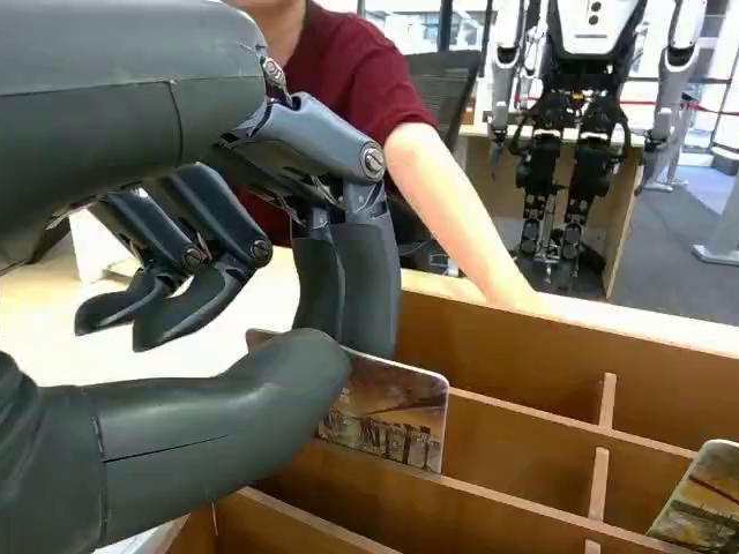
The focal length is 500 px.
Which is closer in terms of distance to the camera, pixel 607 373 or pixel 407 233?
pixel 607 373

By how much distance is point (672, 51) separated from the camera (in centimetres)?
151.4

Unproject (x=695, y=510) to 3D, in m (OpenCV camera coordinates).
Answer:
(0.069, 0.050, 0.107)

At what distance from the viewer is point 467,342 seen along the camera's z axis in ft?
0.55

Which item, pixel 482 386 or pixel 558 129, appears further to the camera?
pixel 558 129

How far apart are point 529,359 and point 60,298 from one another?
18.53 inches

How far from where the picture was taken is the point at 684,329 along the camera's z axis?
0.45m

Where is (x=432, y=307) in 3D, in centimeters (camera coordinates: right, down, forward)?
(2.1, 1.0, 17.0)

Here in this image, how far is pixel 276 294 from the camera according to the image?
518mm

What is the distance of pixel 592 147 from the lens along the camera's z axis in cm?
170.9

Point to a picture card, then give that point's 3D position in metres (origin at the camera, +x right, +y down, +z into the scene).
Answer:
(392, 409), at (0.005, 0.032, 0.121)

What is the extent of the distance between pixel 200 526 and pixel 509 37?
1.79 m

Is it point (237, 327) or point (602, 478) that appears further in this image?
point (237, 327)

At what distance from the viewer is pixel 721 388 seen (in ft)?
0.46

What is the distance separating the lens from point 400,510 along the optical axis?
13.7cm

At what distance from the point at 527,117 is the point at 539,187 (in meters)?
0.26

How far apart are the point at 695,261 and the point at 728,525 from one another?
2.77m

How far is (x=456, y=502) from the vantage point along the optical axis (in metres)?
0.13
